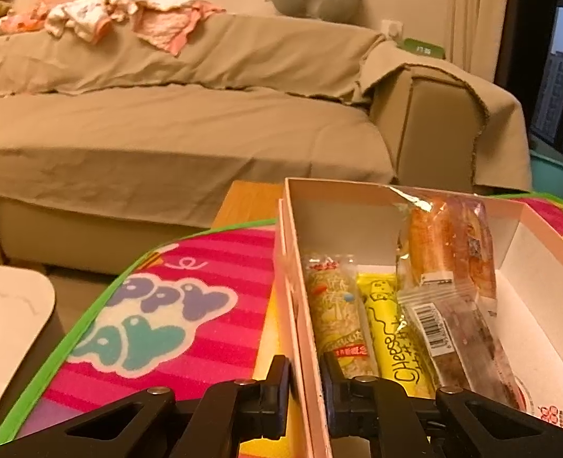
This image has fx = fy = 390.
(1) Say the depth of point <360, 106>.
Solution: 121.5 cm.
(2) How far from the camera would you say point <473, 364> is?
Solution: 16.4 cm.
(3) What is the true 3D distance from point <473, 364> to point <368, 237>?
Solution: 12.1 cm.
